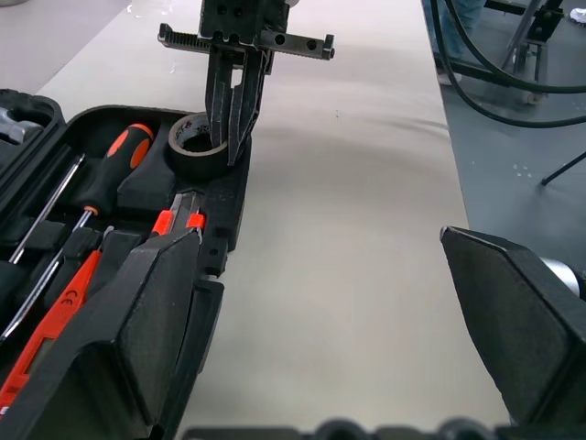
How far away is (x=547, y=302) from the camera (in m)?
0.063

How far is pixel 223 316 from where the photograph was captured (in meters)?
0.200

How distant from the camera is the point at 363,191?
263 millimetres

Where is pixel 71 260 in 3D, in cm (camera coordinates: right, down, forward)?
(-11.9, 2.1, 19.4)

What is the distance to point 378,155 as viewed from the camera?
0.947 feet

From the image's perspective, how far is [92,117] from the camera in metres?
0.266

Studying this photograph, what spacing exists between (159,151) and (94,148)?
0.055 meters

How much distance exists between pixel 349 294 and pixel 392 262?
37 mm

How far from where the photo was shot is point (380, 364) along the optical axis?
187 millimetres

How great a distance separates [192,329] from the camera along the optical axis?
0.172 metres

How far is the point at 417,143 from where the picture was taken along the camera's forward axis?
0.299m

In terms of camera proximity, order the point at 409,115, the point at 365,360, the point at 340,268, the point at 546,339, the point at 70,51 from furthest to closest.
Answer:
the point at 70,51, the point at 409,115, the point at 340,268, the point at 365,360, the point at 546,339

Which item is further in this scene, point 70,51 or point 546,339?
point 70,51

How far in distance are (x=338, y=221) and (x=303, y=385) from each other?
10.8cm

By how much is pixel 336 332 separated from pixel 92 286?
0.428 feet

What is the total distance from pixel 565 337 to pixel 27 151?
293mm

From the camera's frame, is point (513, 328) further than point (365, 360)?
No

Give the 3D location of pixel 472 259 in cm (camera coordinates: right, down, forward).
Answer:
(4.4, 0.9, 8.8)

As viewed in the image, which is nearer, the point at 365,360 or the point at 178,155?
the point at 365,360

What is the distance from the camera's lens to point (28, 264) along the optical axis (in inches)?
7.67

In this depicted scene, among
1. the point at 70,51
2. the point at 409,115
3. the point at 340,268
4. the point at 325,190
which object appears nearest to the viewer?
the point at 340,268

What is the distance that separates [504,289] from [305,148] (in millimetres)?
230

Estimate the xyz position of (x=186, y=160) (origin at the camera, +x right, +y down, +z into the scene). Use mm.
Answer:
(-69, -40, 237)
